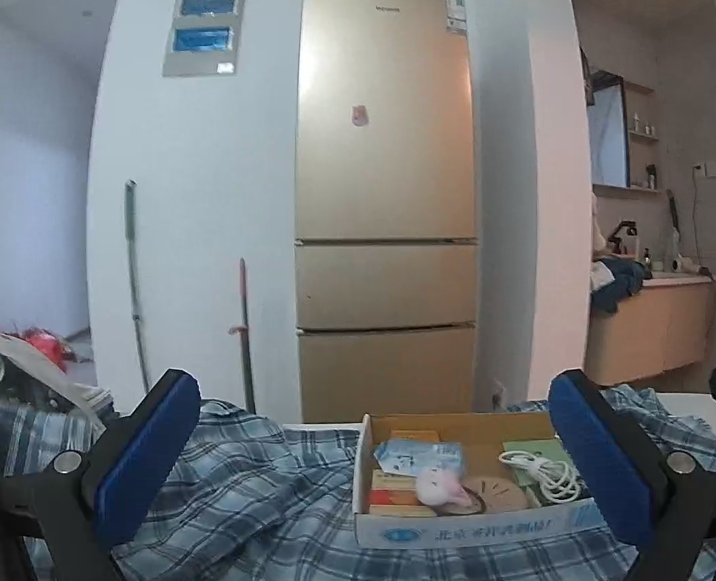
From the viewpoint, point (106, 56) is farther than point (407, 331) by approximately 0.22 m.
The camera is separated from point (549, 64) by 1.23 m.
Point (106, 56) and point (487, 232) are 1.89 m apart.
